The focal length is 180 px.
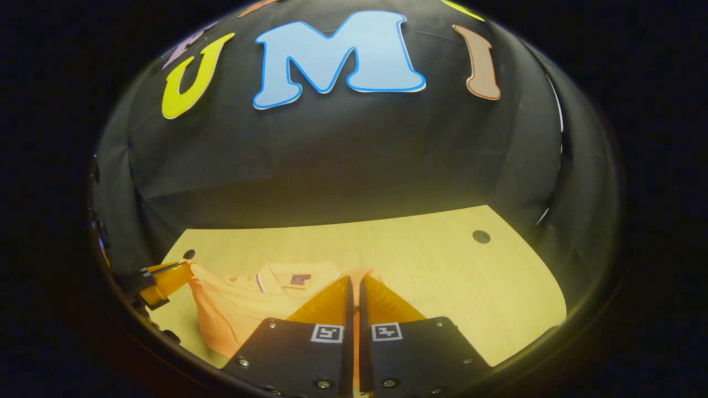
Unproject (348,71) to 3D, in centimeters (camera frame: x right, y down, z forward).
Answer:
(-1.3, -29.4, 25.0)

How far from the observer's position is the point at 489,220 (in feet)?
1.396

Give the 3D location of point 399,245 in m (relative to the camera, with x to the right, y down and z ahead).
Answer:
(0.104, 0.109, 0.390)

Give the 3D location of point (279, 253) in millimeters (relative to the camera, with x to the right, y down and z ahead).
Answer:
(-180, 134, 379)

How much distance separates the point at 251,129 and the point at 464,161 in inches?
20.55

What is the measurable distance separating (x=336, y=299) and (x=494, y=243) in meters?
0.447

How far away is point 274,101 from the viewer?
0.275 m

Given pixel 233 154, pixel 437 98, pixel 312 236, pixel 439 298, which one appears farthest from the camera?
pixel 312 236

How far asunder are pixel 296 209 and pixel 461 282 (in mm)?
427

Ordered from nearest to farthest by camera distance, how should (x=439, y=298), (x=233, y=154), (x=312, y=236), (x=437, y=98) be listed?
(x=439, y=298) < (x=437, y=98) < (x=233, y=154) < (x=312, y=236)

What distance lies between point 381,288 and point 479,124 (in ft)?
1.556

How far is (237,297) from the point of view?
0.759ft

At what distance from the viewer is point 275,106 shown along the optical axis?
282mm

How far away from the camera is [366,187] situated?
414mm

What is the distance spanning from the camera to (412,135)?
0.344m

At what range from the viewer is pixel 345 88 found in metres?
0.274

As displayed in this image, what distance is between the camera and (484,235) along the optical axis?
0.375m

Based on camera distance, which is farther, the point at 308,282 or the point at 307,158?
the point at 307,158

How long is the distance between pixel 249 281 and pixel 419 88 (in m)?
0.574

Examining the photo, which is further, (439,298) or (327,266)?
(327,266)

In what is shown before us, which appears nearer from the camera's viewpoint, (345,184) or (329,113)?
(329,113)

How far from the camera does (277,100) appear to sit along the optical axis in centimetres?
27.5

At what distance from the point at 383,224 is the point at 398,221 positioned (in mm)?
45
